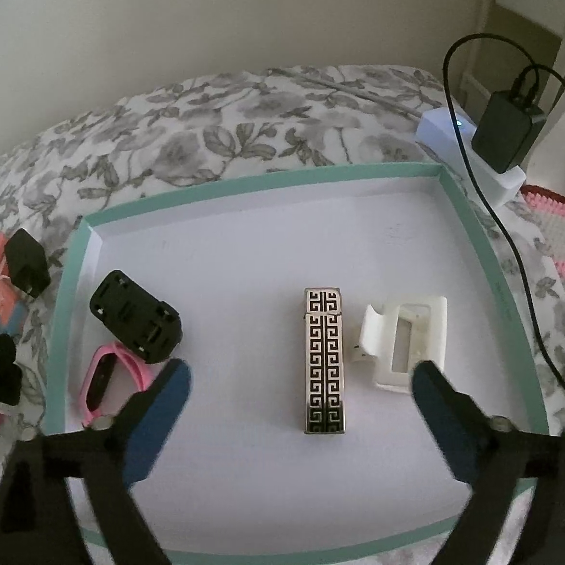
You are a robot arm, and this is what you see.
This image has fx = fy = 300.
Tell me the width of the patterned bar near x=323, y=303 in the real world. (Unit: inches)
I'd say 0.7in.
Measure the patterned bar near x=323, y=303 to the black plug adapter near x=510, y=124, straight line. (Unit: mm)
Around 198mm, point to point.
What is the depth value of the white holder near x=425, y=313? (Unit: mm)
It's about 144mm away.
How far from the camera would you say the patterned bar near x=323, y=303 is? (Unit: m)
0.161m from the camera.
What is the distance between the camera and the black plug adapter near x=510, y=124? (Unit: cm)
16.0cm from the camera.
